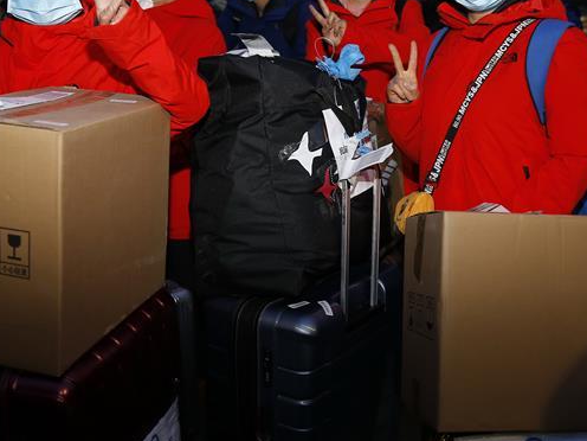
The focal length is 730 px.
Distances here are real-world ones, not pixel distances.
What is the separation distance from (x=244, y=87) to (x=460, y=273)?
884mm

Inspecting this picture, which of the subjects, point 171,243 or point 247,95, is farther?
point 171,243

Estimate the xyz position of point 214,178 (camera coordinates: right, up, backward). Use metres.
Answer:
(-0.24, 0.13, -2.26)

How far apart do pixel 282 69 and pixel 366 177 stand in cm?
43

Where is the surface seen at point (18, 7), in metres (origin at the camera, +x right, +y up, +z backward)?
(-0.85, 0.66, -2.25)

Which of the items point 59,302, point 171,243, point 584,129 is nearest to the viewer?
point 59,302

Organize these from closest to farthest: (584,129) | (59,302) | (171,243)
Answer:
(59,302) < (584,129) < (171,243)

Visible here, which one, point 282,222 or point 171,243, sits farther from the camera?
point 171,243

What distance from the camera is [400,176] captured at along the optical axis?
9.65 feet

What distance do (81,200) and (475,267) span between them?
94cm

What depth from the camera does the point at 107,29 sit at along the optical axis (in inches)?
71.5

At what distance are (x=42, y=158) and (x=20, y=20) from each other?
0.93 m

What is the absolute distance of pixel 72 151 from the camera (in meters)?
1.61

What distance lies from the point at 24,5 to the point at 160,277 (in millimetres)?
944

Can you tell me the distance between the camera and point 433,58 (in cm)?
251

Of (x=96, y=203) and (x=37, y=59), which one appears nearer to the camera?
(x=96, y=203)

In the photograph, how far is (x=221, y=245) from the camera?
2263 millimetres

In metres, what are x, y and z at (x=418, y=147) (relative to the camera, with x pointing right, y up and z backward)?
(0.43, 0.25, -2.49)

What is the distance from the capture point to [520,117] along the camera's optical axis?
7.17 feet

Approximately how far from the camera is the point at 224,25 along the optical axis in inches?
197

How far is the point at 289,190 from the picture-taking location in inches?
86.9

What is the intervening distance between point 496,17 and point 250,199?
947 millimetres

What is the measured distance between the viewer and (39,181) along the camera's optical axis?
1.61 metres
